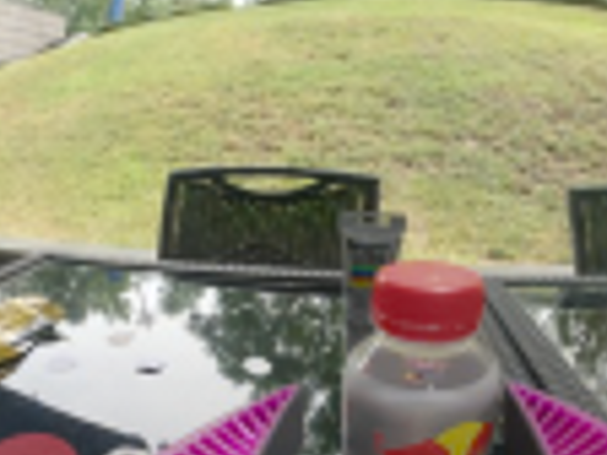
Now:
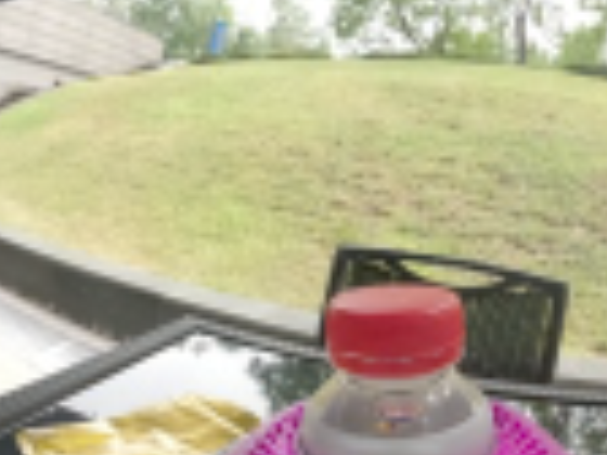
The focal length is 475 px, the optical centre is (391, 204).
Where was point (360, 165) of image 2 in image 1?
[250, 106]
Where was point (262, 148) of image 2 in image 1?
[157, 105]
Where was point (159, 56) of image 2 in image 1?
[63, 33]
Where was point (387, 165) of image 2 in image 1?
[276, 103]
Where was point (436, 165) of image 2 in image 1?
[324, 96]
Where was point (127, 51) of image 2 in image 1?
[32, 34]
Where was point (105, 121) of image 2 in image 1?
[12, 107]
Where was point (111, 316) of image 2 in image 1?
hidden
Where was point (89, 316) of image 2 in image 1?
hidden
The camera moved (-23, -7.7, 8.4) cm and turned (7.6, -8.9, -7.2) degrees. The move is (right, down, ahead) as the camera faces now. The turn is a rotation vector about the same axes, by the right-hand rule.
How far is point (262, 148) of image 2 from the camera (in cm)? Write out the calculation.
Match in image 1: (157, 105)
Lens distortion: too large to triangulate
Depth by eye ~ 407.6 cm
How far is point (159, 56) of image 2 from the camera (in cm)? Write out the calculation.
Match in image 1: (63, 33)
Lens distortion: too large to triangulate
Depth by eye ~ 540.3 cm
